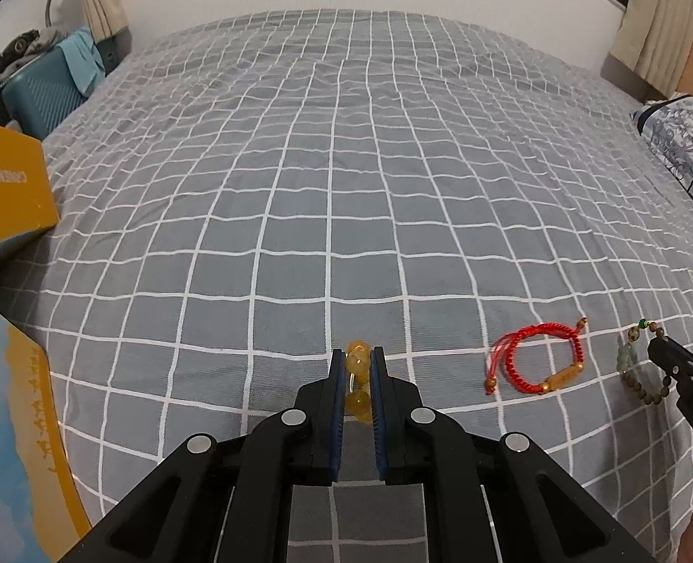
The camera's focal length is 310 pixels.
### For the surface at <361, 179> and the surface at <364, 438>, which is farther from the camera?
It would be the surface at <361, 179>.

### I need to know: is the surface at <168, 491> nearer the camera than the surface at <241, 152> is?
Yep

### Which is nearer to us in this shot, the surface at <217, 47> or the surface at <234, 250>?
The nearer one is the surface at <234, 250>.

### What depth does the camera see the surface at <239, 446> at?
Around 6.5 cm.

